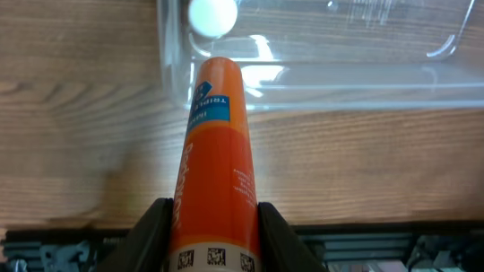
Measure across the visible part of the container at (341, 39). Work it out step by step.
Actual span ≈ 32.0 cm
Opposite edges: (159, 29), (464, 29)
Span in pixels = 464 − 159 = 305 px
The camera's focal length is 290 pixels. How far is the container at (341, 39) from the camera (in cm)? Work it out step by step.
Depth = focal length × actual span / span in pixels = 290 × 32.0 / 305 = 30.4 cm
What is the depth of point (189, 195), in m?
0.086
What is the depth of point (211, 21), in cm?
17.6
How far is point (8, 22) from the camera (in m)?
0.270
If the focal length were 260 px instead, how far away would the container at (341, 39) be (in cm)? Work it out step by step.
Depth = focal length × actual span / span in pixels = 260 × 32.0 / 305 = 27.3 cm
